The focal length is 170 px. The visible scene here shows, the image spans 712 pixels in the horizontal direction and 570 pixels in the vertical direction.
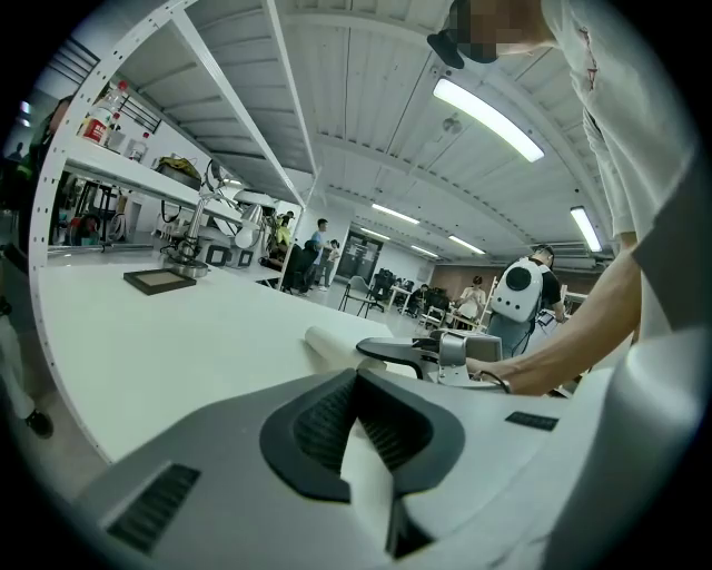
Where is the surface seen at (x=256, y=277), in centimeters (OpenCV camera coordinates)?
(-77.2, -3.7, 123.1)

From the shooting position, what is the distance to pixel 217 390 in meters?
0.132

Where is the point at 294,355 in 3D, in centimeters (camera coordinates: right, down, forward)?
(-9.8, 12.1, 25.6)

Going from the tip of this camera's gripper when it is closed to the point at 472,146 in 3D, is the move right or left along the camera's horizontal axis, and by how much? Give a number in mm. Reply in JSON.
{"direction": "right", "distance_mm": 1466}

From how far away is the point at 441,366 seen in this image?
14.8 centimetres

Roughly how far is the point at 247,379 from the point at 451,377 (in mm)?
225

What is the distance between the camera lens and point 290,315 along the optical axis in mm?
417

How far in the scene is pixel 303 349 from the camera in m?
0.286

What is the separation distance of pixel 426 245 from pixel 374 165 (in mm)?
2424

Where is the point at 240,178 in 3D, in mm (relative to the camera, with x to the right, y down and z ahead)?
(-1044, -964, 1242)

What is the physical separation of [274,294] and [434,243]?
4.436 m

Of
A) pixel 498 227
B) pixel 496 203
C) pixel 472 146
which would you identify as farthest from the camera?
pixel 498 227

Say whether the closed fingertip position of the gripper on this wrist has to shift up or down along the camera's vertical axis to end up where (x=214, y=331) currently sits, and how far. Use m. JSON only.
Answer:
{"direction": "down", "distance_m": 0.027}

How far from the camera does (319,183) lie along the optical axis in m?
3.858

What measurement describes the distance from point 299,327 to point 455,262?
491.4cm

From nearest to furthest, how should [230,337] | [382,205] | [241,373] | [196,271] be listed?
[241,373]
[230,337]
[196,271]
[382,205]

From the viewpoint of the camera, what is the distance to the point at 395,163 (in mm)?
2316

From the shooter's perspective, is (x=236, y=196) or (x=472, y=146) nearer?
(x=236, y=196)

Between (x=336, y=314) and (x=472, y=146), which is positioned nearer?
(x=336, y=314)

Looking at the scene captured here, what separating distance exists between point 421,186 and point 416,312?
287.3cm

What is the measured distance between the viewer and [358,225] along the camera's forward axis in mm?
4269

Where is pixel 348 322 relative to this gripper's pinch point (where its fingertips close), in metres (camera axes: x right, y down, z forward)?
(-0.023, 0.072, 0.408)

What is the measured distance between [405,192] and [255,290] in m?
3.615

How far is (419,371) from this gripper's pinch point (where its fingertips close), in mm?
97

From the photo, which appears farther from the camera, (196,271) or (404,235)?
(404,235)

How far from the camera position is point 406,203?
3659 mm

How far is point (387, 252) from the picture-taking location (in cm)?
433.8
